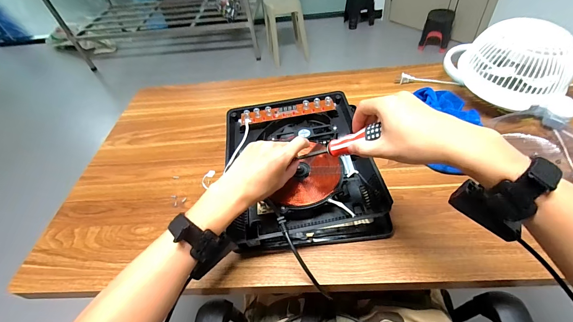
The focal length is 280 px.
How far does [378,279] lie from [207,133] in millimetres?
504

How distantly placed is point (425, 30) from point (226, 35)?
170.0 cm

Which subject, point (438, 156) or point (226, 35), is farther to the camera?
point (226, 35)

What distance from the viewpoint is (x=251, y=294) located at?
0.661 m

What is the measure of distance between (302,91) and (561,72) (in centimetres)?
58.5

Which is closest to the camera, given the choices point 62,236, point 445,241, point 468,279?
point 468,279

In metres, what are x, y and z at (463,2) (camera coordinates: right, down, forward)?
(1.446, -1.289, 2.255)

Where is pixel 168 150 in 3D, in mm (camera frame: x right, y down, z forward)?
(-272, -24, 674)

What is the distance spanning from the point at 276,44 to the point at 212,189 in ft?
7.035

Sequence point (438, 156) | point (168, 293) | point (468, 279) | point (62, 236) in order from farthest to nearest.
point (62, 236) → point (468, 279) → point (168, 293) → point (438, 156)

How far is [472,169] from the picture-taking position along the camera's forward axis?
0.837ft

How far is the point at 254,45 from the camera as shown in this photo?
2.366 m

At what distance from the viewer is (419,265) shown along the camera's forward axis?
0.421 meters

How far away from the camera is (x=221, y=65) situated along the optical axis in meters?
2.535

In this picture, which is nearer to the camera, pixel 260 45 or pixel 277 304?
pixel 277 304

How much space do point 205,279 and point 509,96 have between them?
2.317ft

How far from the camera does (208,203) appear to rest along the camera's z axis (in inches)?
14.37

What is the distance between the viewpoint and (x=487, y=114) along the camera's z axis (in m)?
0.654

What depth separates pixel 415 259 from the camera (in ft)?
1.405

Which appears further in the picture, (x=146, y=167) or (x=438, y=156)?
(x=146, y=167)

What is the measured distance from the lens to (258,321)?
561 millimetres

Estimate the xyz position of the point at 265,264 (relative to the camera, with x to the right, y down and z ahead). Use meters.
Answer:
(-0.034, 0.169, 0.460)

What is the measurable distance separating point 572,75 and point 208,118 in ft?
2.741
